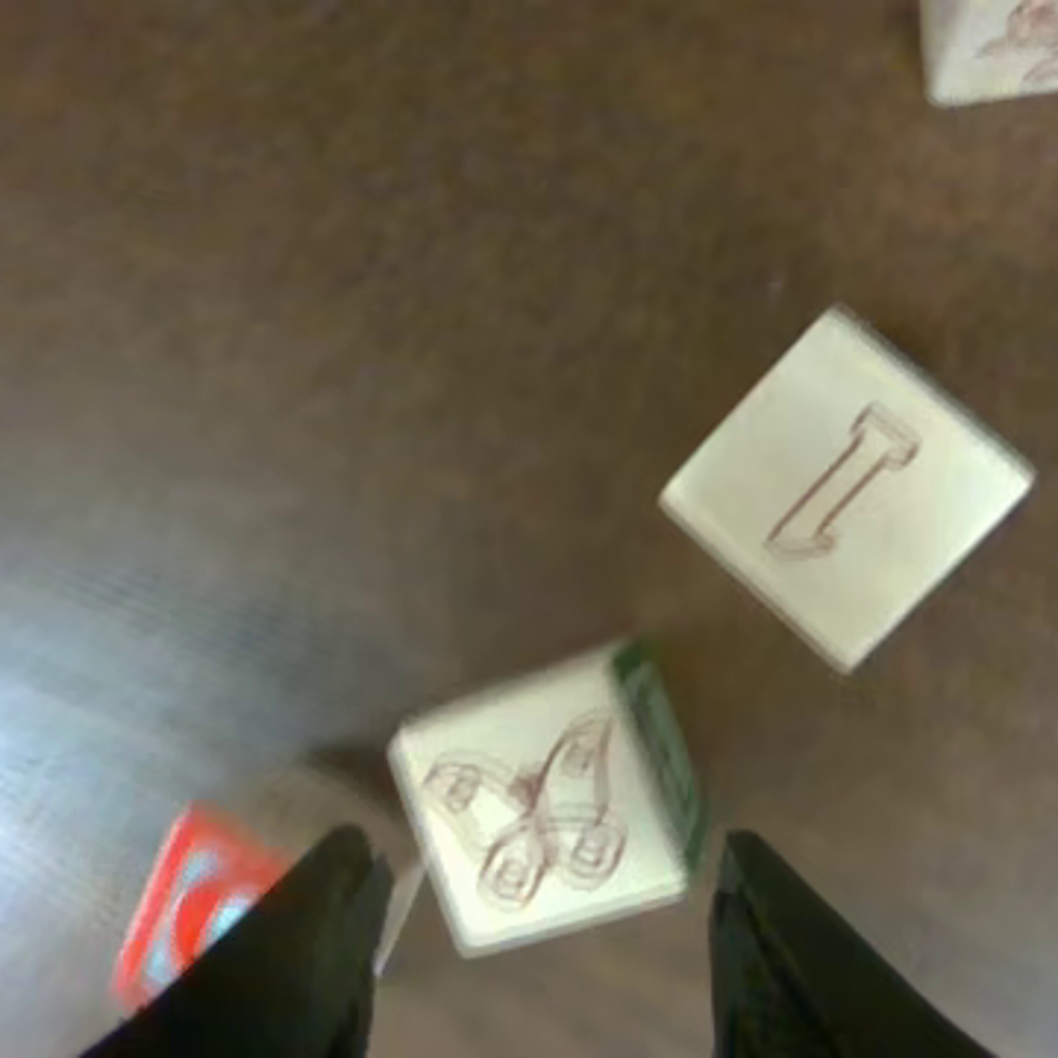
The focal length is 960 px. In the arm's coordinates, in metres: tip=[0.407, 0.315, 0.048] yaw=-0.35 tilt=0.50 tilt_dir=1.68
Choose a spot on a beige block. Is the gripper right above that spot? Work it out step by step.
Beige block: pixel (850, 483)
Where the gripper would land: (582, 812)
Offset right in the image ~ 0.031 m
Offset up in the image ~ 0.040 m
Image right, in the arm's axes = (cos(yaw), sin(yaw)) = (cos(-0.35), sin(-0.35)) = (0.939, -0.343)
Image up, in the arm's axes = (-sin(yaw), cos(yaw)) = (0.343, 0.939)
Move = offset right * image right + offset up * image up = 0.031 * (0.939, -0.343) + 0.040 * (0.343, 0.939) = (0.043, 0.027) m
Target = tip + move = (0.407, 0.315) + (0.043, 0.027) = (0.450, 0.342) m
Distance to move = sqrt(0.043**2 + 0.027**2) = 0.051 m
Lined up (within 0.02 m)? 0.051 >= 0.02, so no
